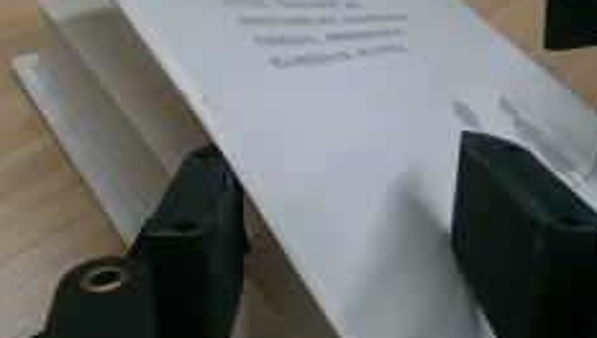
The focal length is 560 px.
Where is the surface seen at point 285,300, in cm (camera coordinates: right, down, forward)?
(-0.2, 2.2, 9.5)

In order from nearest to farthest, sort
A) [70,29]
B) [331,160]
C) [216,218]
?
[216,218] → [331,160] → [70,29]

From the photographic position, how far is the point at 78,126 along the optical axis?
0.502 feet

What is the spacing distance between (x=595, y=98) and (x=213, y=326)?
0.266 metres

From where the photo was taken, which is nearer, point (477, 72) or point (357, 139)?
point (357, 139)

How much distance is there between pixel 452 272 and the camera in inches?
3.66

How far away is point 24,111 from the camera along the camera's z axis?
0.158 meters

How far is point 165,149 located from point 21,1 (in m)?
0.115

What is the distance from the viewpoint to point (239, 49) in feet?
0.333

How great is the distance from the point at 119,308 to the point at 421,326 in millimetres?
44

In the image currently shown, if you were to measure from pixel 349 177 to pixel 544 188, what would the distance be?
0.031 meters

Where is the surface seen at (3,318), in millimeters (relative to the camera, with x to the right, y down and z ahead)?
(-64, 32, 121)

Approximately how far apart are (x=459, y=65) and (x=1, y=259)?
0.437 ft

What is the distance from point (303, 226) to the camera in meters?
0.082

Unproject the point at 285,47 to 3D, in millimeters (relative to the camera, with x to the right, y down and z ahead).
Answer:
(-3, -25, 114)

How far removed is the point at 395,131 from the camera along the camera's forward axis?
0.112 m

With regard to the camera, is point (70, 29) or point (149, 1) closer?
point (149, 1)

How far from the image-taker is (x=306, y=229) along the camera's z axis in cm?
8.1

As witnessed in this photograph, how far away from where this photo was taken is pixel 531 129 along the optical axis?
0.503 ft

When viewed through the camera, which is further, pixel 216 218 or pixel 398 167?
pixel 398 167

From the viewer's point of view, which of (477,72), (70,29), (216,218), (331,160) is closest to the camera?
(216,218)

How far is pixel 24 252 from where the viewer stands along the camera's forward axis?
0.432ft

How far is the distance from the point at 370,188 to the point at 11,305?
0.085m
